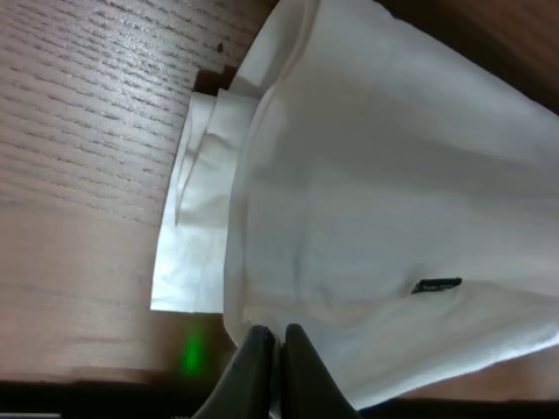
From where the picture was taken, the surface at 49,91 is about 12 cm away.
The image puts the surface at 410,79 at a depth of 13 cm.
The surface at 256,137 has a depth from the camera of 14 cm.
The distance of the surface at 459,132 from the surface at 256,137 is about 8 cm.
In camera coordinates, the surface at 510,378 has a depth of 42 cm.
